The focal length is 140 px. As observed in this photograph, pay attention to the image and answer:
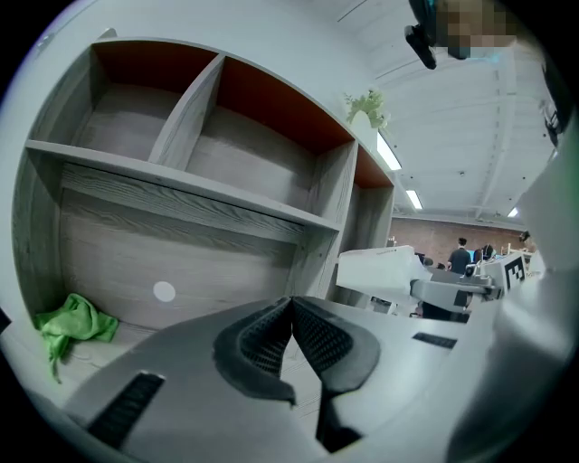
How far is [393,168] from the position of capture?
72.37 inches

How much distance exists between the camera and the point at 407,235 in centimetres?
388.4

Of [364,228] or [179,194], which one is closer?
[179,194]

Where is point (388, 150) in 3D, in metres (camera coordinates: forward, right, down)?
(1.502, 1.391, -1.145)

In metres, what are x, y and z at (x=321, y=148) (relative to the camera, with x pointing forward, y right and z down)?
(0.328, 0.086, -0.224)

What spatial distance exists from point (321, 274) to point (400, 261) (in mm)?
159

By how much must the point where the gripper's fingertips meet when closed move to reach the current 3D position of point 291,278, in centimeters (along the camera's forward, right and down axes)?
(24.6, -0.2, 7.1)

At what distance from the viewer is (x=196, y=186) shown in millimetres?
135

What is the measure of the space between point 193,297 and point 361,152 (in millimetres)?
525

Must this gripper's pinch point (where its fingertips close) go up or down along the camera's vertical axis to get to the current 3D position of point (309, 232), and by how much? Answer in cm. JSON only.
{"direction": "up", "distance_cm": 5.1}

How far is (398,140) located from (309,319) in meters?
2.81

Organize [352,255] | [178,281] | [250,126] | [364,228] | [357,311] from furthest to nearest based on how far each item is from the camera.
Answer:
[364,228], [250,126], [178,281], [352,255], [357,311]

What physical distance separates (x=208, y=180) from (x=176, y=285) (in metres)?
0.25

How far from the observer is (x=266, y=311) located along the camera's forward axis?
0.08 meters

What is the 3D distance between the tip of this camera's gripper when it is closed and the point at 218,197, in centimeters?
17.7

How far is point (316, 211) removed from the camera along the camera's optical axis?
328 millimetres

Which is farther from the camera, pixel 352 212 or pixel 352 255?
pixel 352 212

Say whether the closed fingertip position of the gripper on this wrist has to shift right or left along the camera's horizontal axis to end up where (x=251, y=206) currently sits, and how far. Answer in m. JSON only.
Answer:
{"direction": "left", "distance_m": 0.070}

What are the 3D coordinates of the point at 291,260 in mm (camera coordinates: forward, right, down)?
(369, 7, 80)

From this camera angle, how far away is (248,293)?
1.044ft

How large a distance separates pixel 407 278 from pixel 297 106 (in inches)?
13.24

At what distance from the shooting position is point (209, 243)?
261 millimetres

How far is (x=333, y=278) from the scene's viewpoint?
474mm

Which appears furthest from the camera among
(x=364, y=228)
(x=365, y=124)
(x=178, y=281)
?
(x=364, y=228)

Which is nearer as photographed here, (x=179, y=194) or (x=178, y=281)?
(x=179, y=194)

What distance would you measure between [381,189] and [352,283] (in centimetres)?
41.5

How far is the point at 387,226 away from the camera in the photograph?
0.39m
